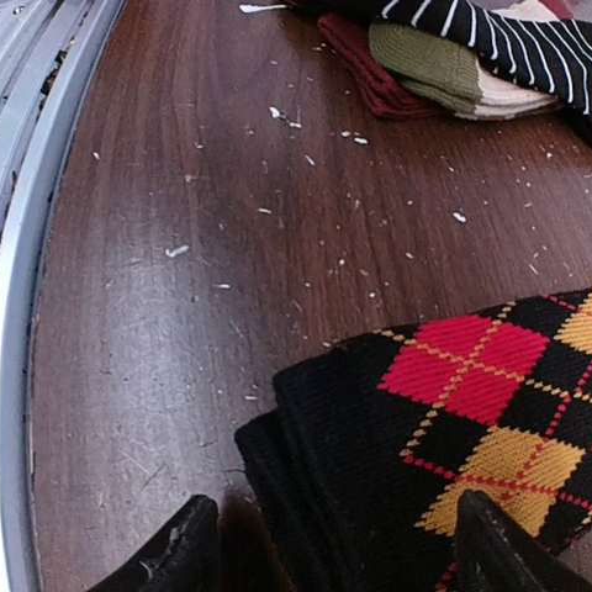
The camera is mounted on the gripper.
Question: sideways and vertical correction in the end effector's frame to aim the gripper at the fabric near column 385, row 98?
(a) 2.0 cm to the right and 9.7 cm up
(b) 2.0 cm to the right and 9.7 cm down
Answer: (a)

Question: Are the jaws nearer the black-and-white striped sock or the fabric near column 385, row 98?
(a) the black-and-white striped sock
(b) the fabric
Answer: (b)

